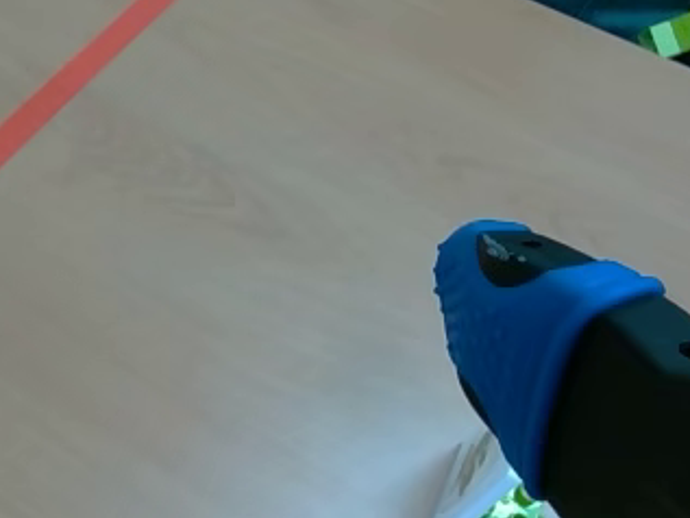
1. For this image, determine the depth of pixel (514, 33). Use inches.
23.6 in
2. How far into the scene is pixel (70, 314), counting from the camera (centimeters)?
40.7 cm
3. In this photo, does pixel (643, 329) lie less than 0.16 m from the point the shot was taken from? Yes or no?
yes
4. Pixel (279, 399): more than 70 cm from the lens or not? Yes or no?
no
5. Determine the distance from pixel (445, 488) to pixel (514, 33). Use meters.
0.337 m
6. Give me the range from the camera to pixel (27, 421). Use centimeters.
37.2 cm
